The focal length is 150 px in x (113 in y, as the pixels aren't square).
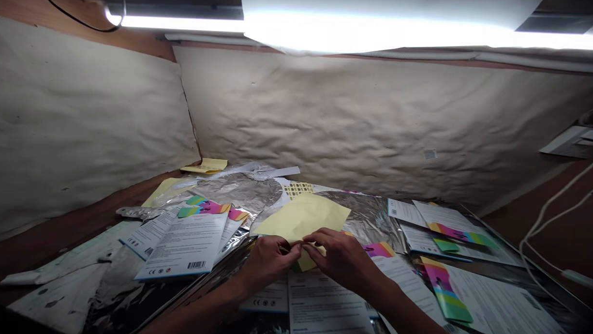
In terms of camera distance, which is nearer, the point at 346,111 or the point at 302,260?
the point at 302,260

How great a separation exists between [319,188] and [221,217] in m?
0.406

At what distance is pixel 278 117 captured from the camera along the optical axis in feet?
1.686

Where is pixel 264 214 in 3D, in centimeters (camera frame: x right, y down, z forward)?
(-9.6, 19.0, 44.7)

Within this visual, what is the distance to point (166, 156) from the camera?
0.517m

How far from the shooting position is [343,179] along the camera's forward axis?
2.025 feet

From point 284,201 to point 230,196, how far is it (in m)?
0.191

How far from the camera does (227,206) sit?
419 millimetres

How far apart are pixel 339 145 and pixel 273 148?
0.246 metres

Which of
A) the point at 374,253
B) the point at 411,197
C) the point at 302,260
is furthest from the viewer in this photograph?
the point at 411,197

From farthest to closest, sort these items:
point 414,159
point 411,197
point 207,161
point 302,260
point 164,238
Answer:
point 207,161 > point 411,197 > point 414,159 > point 164,238 > point 302,260

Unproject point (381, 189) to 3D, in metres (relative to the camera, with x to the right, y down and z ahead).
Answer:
(0.338, 0.118, 0.619)

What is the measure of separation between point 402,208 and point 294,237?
44.2 centimetres

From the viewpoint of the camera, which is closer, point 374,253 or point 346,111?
point 374,253

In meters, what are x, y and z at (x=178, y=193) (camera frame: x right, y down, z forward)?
(-0.401, 0.120, 0.490)

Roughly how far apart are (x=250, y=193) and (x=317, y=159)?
0.304m

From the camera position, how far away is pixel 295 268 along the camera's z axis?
0.986 ft

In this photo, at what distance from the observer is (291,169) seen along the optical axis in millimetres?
617

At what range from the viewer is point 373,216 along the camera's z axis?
0.530 metres

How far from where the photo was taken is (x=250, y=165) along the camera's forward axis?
0.662m

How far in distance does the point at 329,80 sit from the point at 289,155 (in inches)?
12.85

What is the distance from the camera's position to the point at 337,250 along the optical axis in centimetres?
23.2

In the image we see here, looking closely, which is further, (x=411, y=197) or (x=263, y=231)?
(x=411, y=197)
